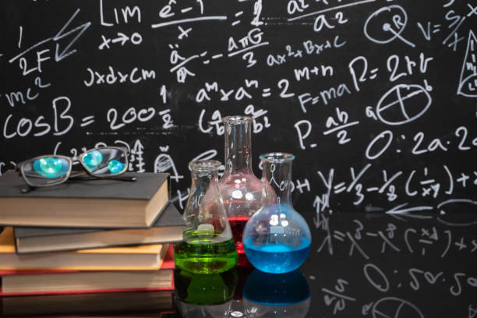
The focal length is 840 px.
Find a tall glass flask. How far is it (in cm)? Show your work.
Location: (239, 178)
Edge pixels: (238, 116), (242, 264)
Size in pixels = sqrt((242 - 238)^2 + (264 - 116)^2) = 148 px
Real size ≈ 20.0 cm
Depth = focal length * real size / size in pixels = 840 * 20.0 / 148 = 113.5 cm
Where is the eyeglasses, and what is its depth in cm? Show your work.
Location: (63, 167)
Edge pixels: (19, 174), (127, 160)
Size in pixels = sqrt((127 - 19)^2 + (174 - 160)^2) = 109 px
Real size ≈ 13.1 cm
Depth = focal length * real size / size in pixels = 840 * 13.1 / 109 = 101.0 cm
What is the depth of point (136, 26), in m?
1.28
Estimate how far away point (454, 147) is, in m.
1.32
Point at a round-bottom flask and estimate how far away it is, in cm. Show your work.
Location: (277, 223)
Edge pixels: (277, 271), (278, 153)
Size in pixels = sqrt((278 - 277)^2 + (271 - 153)^2) = 118 px
Real size ≈ 14.6 cm
Depth = focal length * real size / size in pixels = 840 * 14.6 / 118 = 103.9 cm
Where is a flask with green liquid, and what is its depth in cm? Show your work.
Location: (206, 224)
Edge pixels: (204, 160), (206, 273)
Size in pixels = sqrt((206 - 204)^2 + (273 - 160)^2) = 113 px
Real size ≈ 14.0 cm
Depth = focal length * real size / size in pixels = 840 * 14.0 / 113 = 104.1 cm
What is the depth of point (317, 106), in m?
1.31
